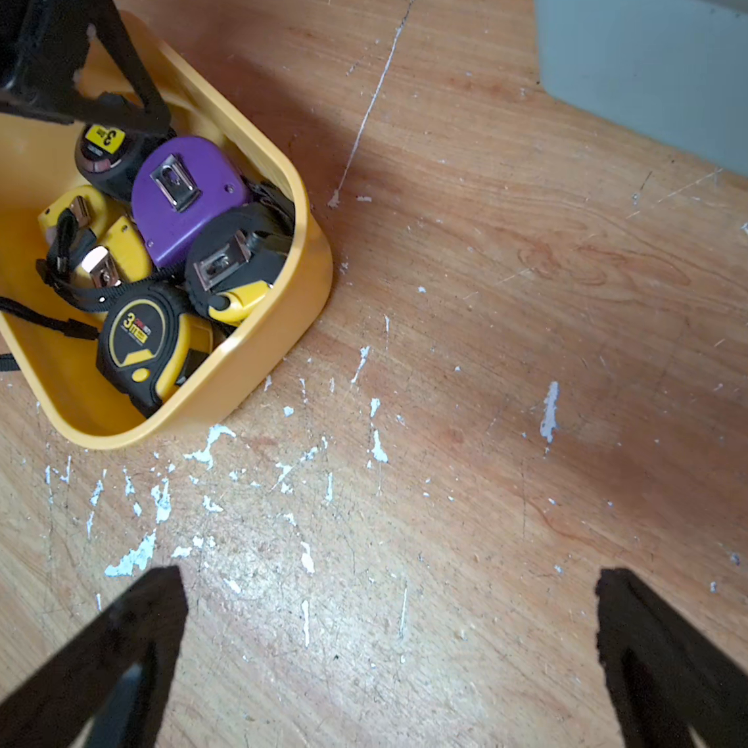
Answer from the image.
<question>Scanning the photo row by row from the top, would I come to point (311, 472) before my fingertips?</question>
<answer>Yes</answer>
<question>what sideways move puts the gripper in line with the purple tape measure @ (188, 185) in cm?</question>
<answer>12.2 cm left</answer>
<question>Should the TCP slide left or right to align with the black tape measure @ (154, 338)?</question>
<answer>Left</answer>
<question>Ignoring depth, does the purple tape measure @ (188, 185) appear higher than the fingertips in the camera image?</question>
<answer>Yes</answer>
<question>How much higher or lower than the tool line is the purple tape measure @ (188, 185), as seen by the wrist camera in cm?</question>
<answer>5.1 cm up</answer>
